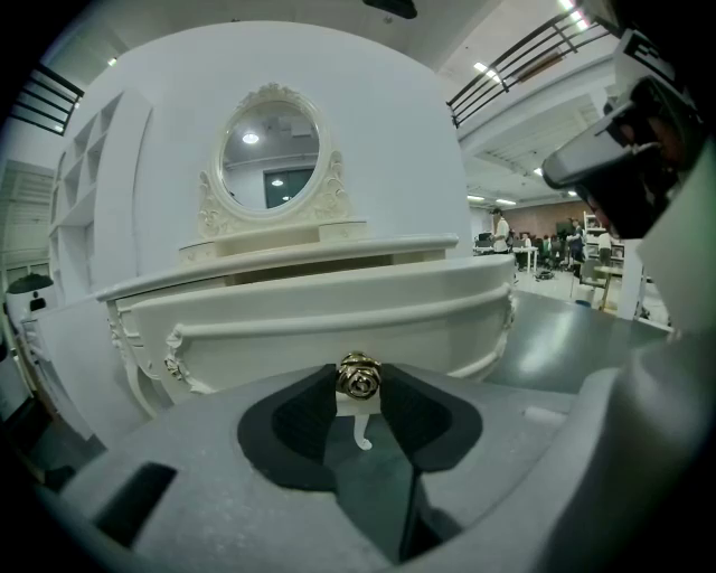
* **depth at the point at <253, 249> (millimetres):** 564
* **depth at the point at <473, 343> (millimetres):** 127
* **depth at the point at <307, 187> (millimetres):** 607
